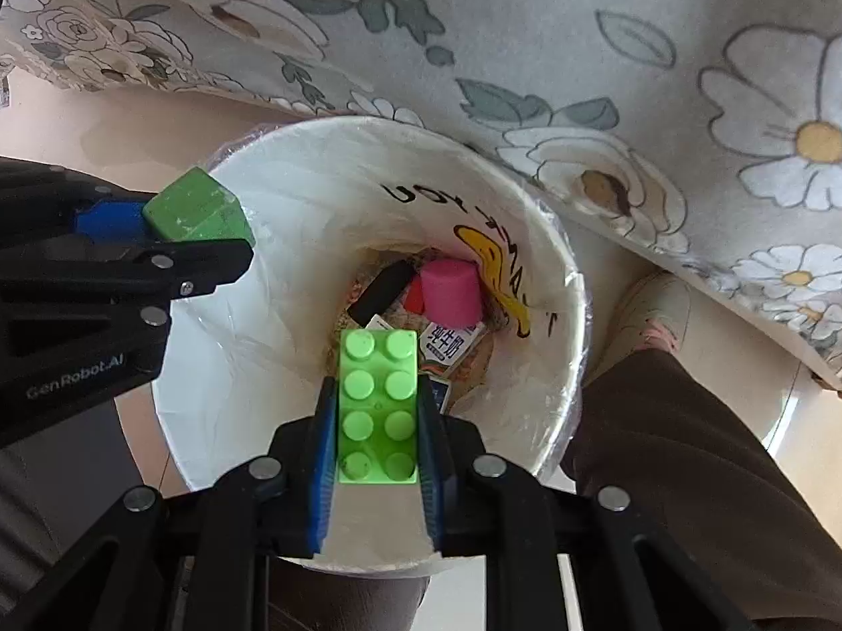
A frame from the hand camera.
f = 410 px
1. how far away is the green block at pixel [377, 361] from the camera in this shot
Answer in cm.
It's 10.9 centimetres away.
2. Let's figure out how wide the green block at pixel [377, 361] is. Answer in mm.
Approximately 20 millimetres.
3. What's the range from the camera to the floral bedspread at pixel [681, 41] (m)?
Looks like 0.049 metres.
